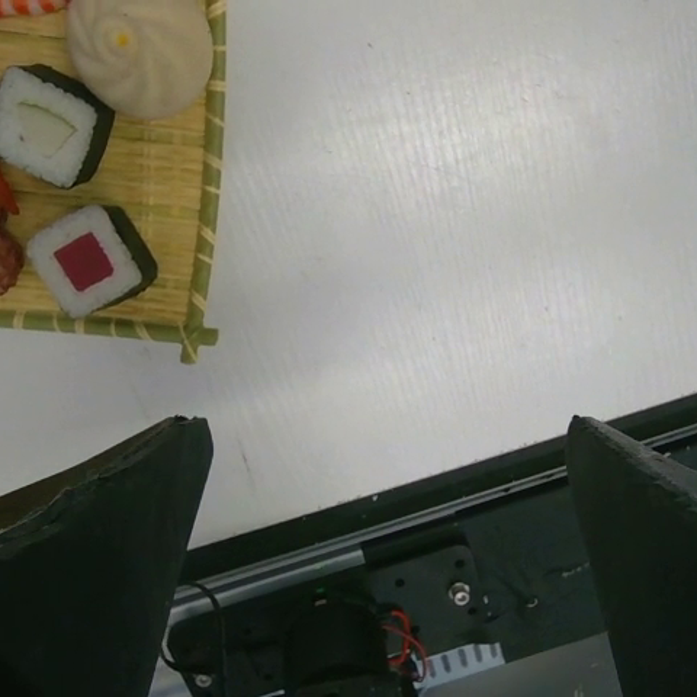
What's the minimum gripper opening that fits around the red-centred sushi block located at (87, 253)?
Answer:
Close to 46 mm.
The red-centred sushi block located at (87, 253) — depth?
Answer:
That's 280 mm.
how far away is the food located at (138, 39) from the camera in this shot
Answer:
249 mm.
